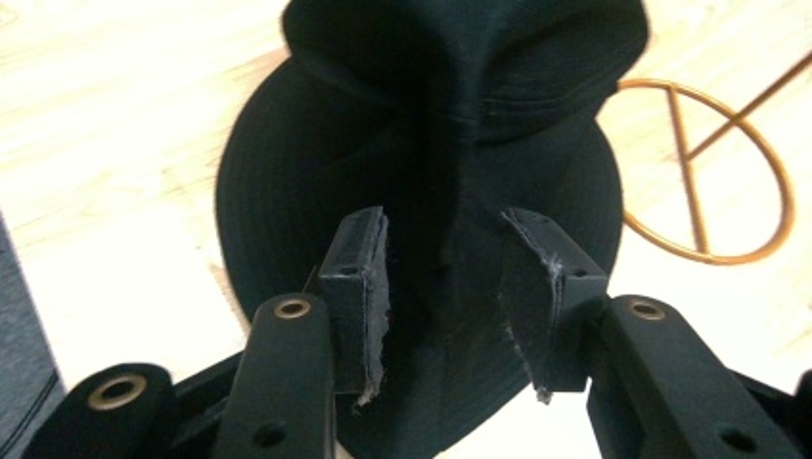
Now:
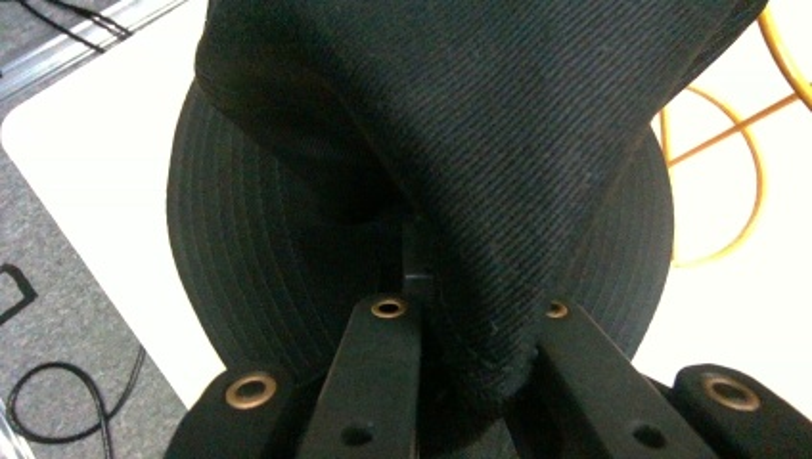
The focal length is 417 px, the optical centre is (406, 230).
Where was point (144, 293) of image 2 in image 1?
[49, 207]
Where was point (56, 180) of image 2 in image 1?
out of view
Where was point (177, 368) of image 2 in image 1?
[59, 302]
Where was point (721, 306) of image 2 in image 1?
[765, 314]
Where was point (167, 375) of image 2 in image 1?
[41, 311]
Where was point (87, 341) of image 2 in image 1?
out of view
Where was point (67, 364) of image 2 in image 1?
out of view
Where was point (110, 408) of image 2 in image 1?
out of view
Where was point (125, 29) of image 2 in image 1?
hidden
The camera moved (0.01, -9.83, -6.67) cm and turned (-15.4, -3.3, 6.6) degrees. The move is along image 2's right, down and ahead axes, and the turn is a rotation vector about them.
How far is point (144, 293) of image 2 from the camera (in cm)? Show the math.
Same point in image 1: (49, 207)
Lens distortion: small
Corrected for the turn = (49, 207) rotated by (15.4, 3.3, -6.6) degrees = (70, 135)
Parallax in y = 135 - 293 = -158 px
Pixels from centre = 135 - 230 = -95 px
Depth = (focal length * move down - pixels from centre * move ahead) / parallax = (417 * (-9.83) - (-95) * (-6.67)) / (-158) = (-4099.11 - 633.65) / (-158) = -4732.76 / (-158) = 30.0 cm
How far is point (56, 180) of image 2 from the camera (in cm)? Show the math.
Same point in image 1: out of view, so can't triangulate
Depth ~ 31.3 cm
